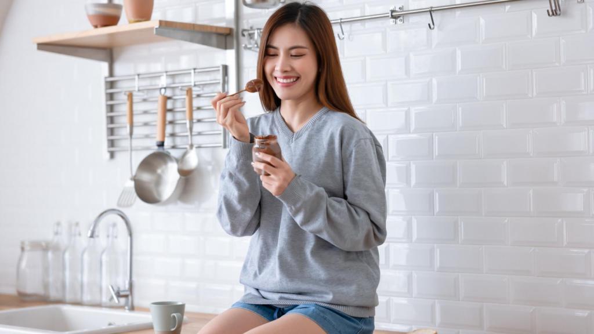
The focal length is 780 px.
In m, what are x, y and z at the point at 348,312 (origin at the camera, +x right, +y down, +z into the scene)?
(0.11, 0.32, 1.71)

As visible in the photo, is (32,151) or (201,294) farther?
(32,151)

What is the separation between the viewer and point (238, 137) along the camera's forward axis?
5.83 ft

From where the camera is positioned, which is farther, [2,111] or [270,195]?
[2,111]

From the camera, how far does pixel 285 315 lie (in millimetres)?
1654

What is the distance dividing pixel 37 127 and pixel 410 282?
1704 millimetres

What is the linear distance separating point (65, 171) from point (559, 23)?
192 centimetres

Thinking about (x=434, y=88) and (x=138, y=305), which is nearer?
(x=434, y=88)

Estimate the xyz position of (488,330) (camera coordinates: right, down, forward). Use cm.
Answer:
(52, 44, 211)

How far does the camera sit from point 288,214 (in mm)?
1798

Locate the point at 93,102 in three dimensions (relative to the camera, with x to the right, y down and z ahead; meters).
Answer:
(-0.77, -0.24, 2.94)

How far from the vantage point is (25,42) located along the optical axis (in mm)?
3145

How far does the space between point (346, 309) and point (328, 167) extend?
0.33 m

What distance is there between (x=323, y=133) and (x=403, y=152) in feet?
1.57

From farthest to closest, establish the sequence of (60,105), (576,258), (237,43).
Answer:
(60,105), (237,43), (576,258)

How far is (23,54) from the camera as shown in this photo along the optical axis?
124 inches

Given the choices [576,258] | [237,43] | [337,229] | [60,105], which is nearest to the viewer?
[337,229]

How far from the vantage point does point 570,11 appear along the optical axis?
6.52 feet

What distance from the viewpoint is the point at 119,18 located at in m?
2.64

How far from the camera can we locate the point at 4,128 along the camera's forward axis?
3230mm

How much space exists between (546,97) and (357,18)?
23.2 inches

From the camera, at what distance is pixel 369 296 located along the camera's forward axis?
1.73 m

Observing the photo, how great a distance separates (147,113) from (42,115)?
0.58m
